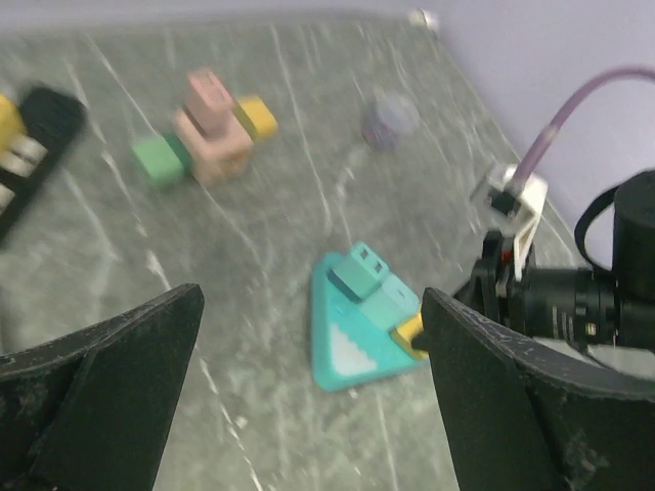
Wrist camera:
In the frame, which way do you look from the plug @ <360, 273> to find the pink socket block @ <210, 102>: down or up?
Up
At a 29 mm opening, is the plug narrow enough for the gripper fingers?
Nope
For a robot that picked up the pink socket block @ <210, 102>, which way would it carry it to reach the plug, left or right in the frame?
Right
